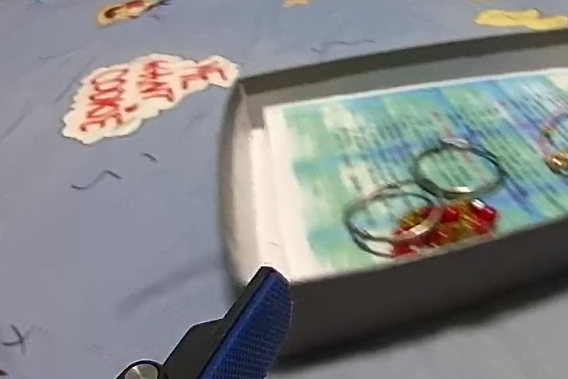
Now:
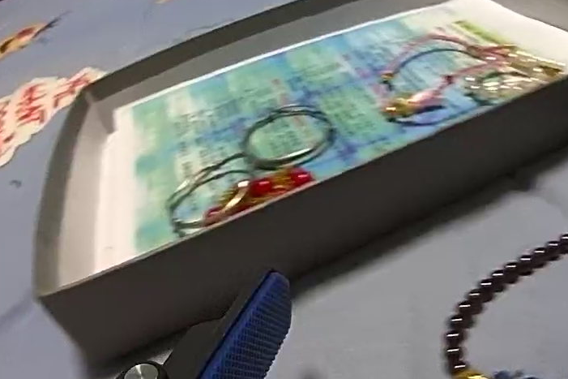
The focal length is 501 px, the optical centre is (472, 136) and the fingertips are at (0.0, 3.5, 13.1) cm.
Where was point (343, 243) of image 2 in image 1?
[538, 277]
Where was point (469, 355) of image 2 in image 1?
out of view
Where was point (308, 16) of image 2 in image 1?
[465, 57]
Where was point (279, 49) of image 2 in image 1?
[434, 82]
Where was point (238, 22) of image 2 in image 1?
[400, 50]
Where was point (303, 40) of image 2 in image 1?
[457, 78]
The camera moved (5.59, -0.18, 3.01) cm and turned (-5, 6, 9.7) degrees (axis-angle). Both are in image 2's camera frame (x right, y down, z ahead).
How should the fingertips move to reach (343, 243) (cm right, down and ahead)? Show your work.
In image 1: (538, 277)
Lens distortion: small
With the camera's turn undone = (538, 277) rotated by (5, -6, -9.7) degrees = (503, 222)
Parallax in x = 503 - 343 = 160 px
Pixels from centre = 503 - 472 = 31 px
Depth = (focal length · move right - pixels from centre · move ahead) / parallax = (501 · 5.59 - 31 · 3.01) / 160 = (2800.59 - 93.31) / 160 = 2707.28 / 160 = 16.9 cm
Right of the camera ≈ -4.5 cm
Down from the camera ≈ 3.8 cm
Offset = (right, down, depth) - fingertips = (-4.5, 3.8, 16.9) - (0.0, 3.5, 13.1) = (-4.5, 0.3, 3.8) cm
Is that point where the fingertips would close? no
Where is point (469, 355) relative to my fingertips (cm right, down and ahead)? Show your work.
In image 1: out of view, so can't triangulate
Estimated depth ≈ 13.4 cm
Right of the camera ≈ -0.1 cm
Down from the camera ≈ 6.2 cm
Offset = (right, down, depth) - fingertips = (-0.1, 6.2, 13.4) - (0.0, 3.5, 13.1) = (-0.1, 2.7, 0.3) cm
Is that point where the fingertips would close? no
